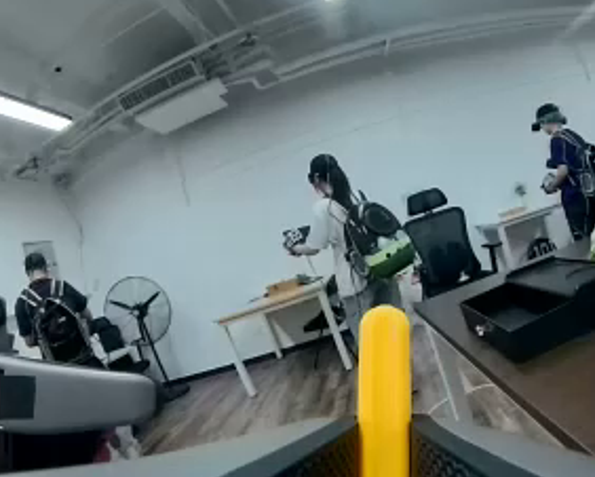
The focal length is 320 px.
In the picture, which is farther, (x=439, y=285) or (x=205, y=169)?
(x=205, y=169)

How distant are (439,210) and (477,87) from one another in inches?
64.71

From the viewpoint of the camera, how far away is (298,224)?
3428 millimetres

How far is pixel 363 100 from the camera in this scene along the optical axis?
324.0 centimetres

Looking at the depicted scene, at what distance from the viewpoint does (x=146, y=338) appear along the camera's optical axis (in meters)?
3.725

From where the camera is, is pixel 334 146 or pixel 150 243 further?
pixel 150 243

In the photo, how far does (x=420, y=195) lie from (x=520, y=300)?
206.0cm

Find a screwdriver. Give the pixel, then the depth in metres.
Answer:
(385,368), 0.103 metres

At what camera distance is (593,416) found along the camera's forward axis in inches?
7.81

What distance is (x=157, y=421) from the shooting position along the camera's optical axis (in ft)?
9.485

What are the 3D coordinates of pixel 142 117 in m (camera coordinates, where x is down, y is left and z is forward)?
(-1.250, 1.653, 3.282)

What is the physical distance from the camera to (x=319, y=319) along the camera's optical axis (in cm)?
297.0

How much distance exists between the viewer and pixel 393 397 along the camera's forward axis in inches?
3.87

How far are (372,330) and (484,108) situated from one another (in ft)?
11.955

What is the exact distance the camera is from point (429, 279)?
87.07 inches

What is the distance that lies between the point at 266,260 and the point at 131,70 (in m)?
2.571

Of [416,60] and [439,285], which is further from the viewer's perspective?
[416,60]

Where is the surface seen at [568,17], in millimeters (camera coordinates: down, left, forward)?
(-2519, -2686, 2241)
